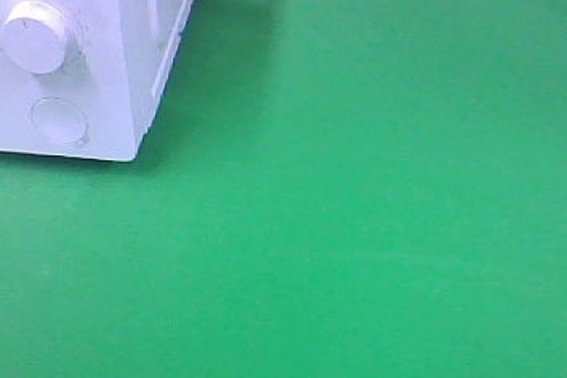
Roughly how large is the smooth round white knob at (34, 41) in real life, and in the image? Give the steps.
Physical size ≈ 3.9 cm
Edge pixels: (21, 68), (52, 6)
Apparent size = √((52 - 21)² + (68 - 6)²) = 69 px
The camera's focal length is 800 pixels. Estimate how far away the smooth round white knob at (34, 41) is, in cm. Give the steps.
Distance = focal length · physical size / apparent size = 800 · 3.9 / 69 = 45.2 cm
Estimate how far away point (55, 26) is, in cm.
44.0
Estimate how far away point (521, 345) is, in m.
0.45
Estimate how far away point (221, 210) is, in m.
0.52
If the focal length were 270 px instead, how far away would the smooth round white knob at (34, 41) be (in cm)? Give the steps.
Distance = focal length · physical size / apparent size = 270 · 3.9 / 69 = 15.3 cm
